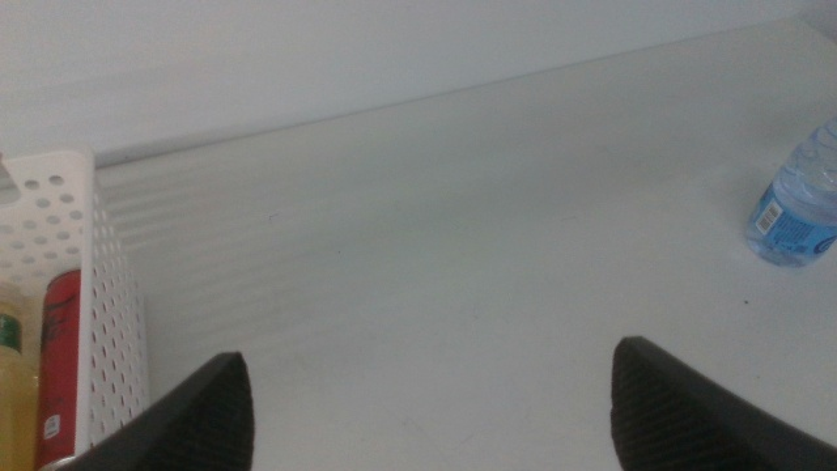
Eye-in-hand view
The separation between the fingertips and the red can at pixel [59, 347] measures 36.5 centimeters.
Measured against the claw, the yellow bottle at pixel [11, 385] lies left.
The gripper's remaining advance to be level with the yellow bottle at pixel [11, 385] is 20.3 centimeters.
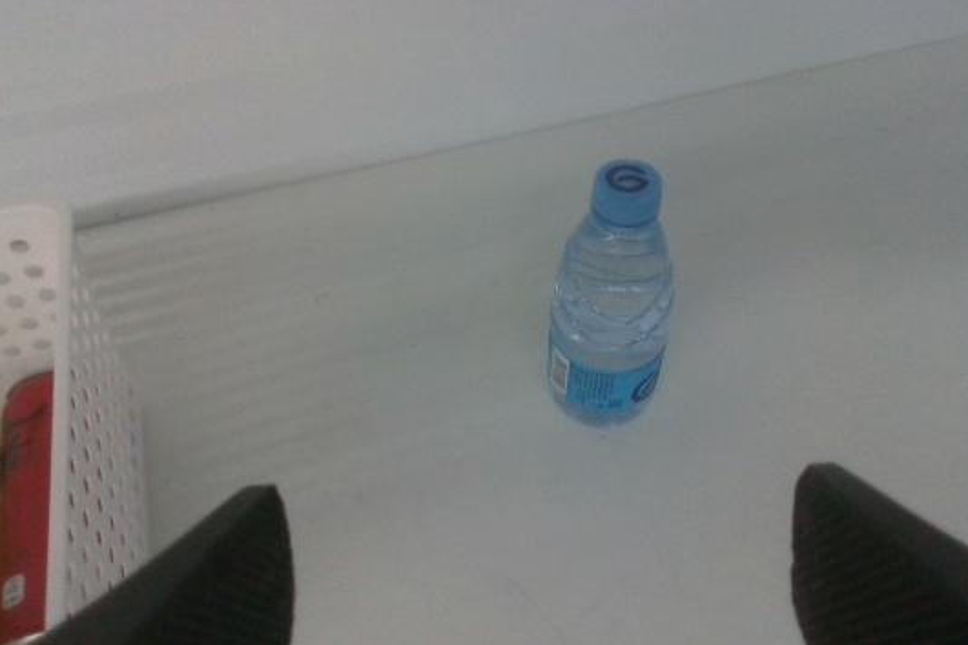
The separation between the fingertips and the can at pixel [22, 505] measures 35.2 centimeters.
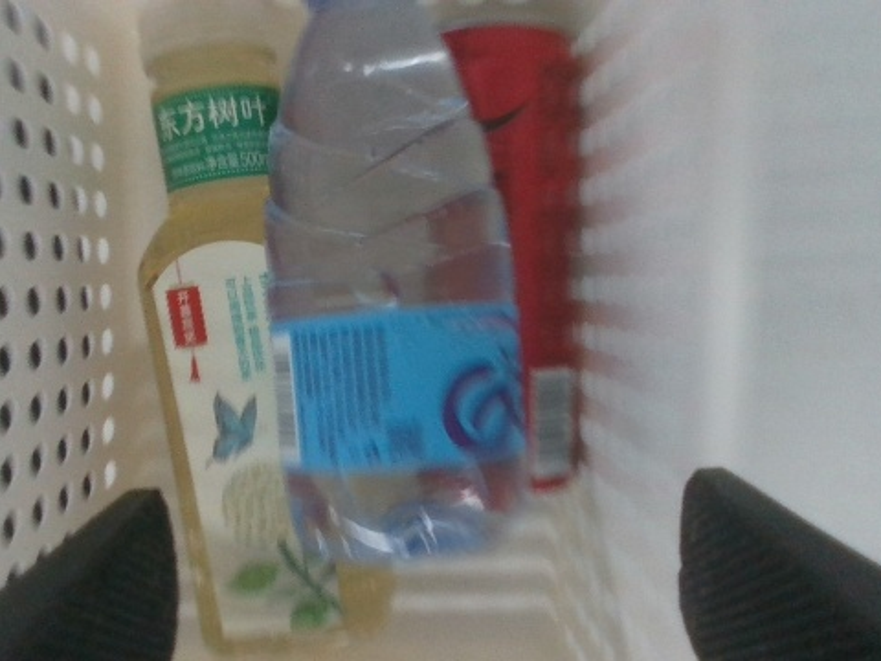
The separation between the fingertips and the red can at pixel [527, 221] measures 14.3 centimeters.
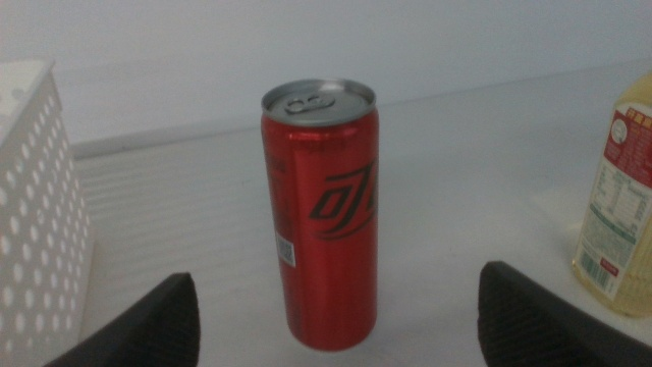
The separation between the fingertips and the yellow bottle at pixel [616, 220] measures 22.9 centimeters.
